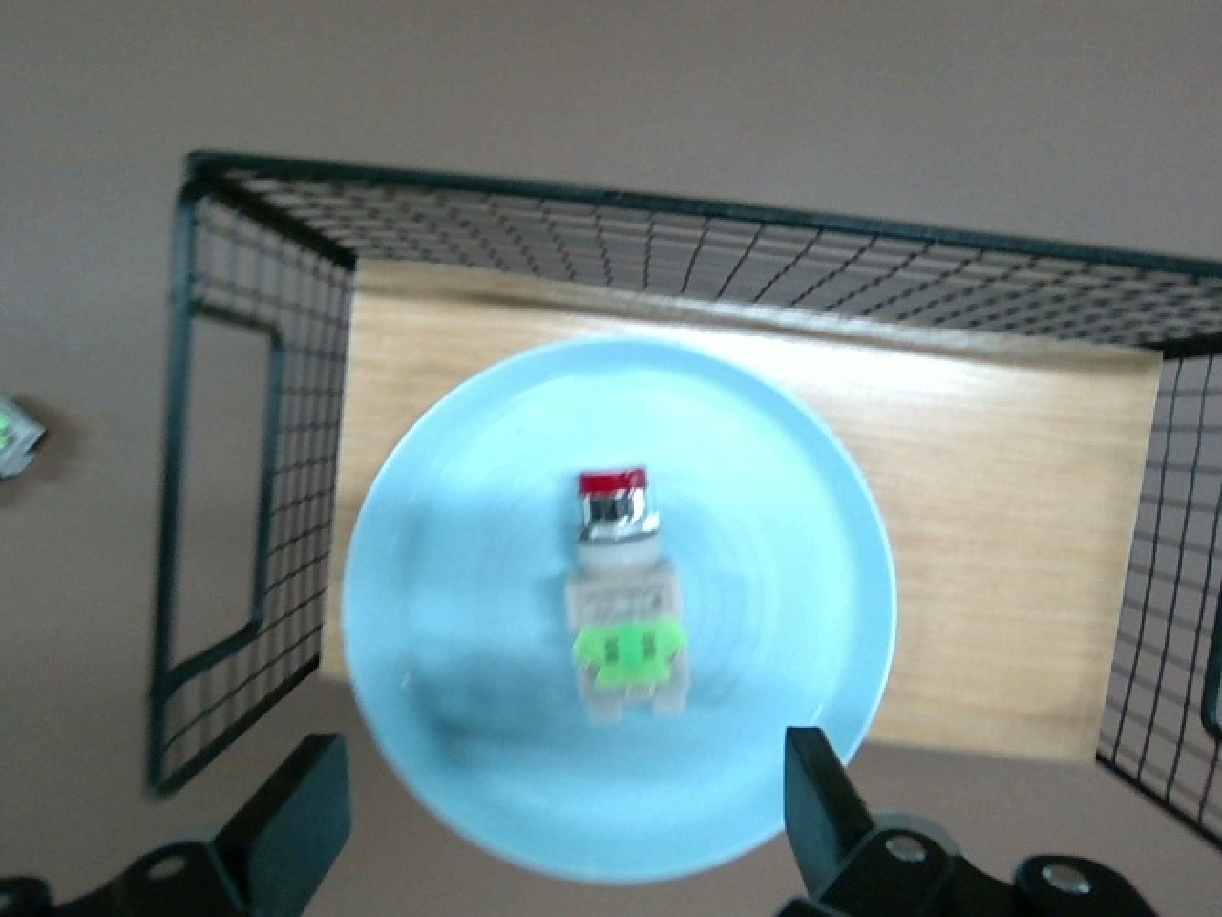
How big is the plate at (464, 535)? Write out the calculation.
True span ≈ 18.2 cm
Edge pixels: (344, 610), (894, 610)
Span in pixels = 894 - 344 = 550 px
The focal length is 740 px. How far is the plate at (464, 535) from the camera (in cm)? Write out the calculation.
Depth = focal length · true span / span in pixels = 740 · 18.2 / 550 = 24.5 cm
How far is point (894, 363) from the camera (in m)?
0.26
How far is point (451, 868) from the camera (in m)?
0.45
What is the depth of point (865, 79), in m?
0.41
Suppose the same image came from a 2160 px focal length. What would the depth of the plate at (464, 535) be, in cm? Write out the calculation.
Depth = focal length · true span / span in pixels = 2160 · 18.2 / 550 = 71.5 cm
